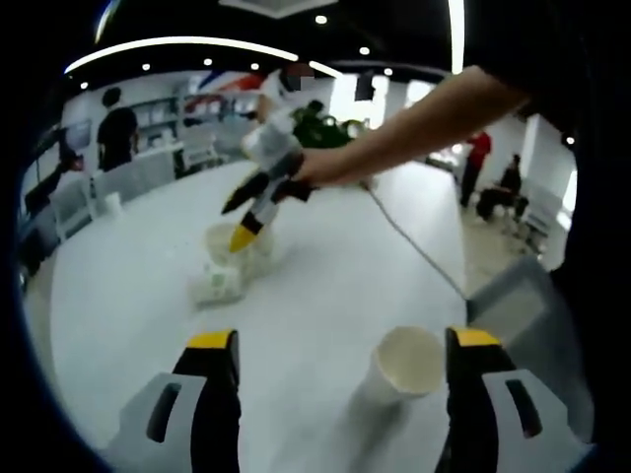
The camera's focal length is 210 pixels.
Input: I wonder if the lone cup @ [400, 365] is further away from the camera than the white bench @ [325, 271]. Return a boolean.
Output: false
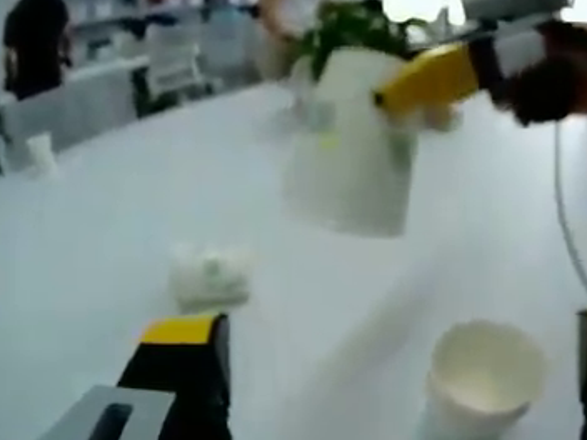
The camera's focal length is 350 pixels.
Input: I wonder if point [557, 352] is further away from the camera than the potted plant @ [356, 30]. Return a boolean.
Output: false
